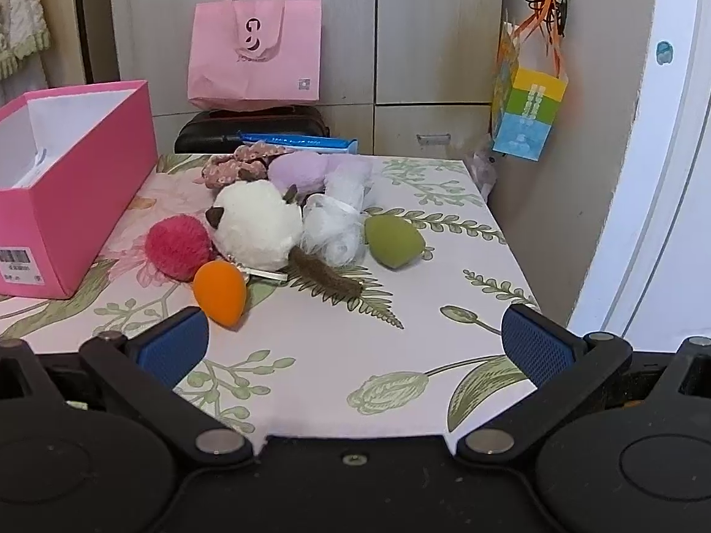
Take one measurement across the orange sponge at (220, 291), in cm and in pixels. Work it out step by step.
Actual size ≈ 4.7 cm
Opposite edges: (193, 276), (248, 307)
Size in pixels = √((248 − 193)² + (307 − 276)²) = 63 px
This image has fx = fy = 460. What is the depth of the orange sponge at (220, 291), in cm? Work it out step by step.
Distance from the camera = focal length × actual size / size in pixels = 460 × 4.7 / 63 = 34.3 cm
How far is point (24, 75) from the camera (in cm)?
105.8
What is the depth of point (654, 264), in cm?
72.0
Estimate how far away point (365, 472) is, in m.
0.05
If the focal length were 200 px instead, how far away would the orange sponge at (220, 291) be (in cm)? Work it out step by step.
Distance from the camera = focal length × actual size / size in pixels = 200 × 4.7 / 63 = 14.9 cm
